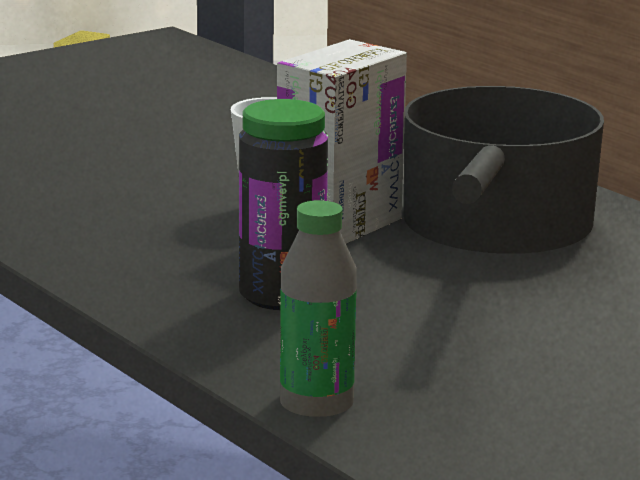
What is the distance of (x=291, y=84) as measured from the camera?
1.50 meters

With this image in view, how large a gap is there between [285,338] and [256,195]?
0.17 meters

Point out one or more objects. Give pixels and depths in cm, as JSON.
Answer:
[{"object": "box", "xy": [356, 126], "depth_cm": 151.2}, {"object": "jar", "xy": [276, 188], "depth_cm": 136.9}]

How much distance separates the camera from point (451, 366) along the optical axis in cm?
132.2

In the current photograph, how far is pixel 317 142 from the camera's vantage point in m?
1.37

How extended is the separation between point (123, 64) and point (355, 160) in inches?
23.01

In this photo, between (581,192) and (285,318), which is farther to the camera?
(581,192)

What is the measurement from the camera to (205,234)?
1.56m

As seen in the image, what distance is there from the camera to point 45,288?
144.5cm

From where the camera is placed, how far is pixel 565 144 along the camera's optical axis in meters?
1.50

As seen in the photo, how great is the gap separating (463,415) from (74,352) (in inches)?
69.77

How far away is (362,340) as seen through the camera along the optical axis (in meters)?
1.36

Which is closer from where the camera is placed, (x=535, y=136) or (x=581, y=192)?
(x=581, y=192)

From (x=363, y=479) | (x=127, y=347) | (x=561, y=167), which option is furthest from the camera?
(x=561, y=167)

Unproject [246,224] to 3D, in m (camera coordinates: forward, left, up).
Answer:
(1.394, 0.056, 0.012)

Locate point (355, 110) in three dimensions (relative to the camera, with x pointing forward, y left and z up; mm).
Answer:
(1506, -29, 106)

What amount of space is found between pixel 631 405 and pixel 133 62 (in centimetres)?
93.7

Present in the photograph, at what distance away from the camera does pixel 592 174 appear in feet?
5.07
